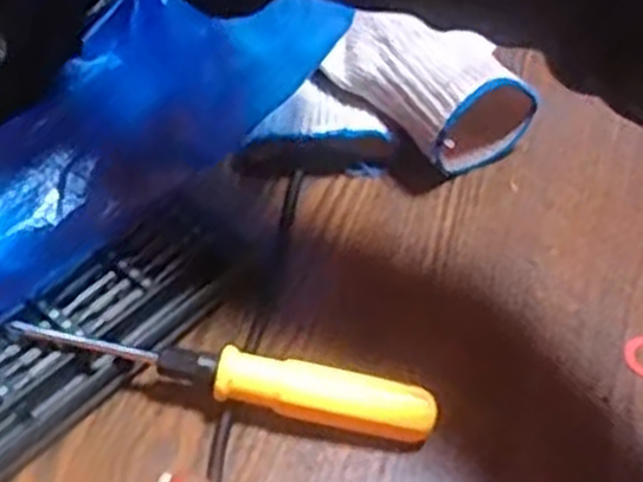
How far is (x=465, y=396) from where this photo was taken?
1.180ft

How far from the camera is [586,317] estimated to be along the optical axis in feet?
1.277

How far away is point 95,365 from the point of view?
1.154ft

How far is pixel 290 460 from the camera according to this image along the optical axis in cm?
33.9

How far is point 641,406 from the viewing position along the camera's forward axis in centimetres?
36.3

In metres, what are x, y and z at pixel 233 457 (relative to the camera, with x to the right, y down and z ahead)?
(-0.032, 0.078, 0.338)

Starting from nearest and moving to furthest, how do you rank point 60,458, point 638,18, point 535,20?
point 638,18 → point 535,20 → point 60,458

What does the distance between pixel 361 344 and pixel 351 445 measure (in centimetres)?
4.3

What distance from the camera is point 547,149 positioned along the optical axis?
1.463ft

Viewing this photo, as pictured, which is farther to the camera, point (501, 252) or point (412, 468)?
point (501, 252)

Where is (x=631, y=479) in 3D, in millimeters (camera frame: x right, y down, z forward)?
(113, 87, 344)

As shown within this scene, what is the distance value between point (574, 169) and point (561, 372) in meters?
0.113

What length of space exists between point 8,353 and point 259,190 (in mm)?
131

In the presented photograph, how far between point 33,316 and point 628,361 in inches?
9.16

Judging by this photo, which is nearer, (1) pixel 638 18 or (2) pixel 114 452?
(1) pixel 638 18

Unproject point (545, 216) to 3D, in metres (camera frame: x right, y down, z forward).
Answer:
(0.099, -0.011, 0.423)

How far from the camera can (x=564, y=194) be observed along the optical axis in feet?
1.417

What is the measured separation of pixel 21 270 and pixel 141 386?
2.42 inches

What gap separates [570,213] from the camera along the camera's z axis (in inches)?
16.74

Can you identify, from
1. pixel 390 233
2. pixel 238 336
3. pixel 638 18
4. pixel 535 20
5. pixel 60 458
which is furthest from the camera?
pixel 390 233

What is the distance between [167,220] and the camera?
1.261ft

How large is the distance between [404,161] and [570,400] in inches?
5.25

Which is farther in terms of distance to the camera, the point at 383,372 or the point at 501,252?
the point at 501,252
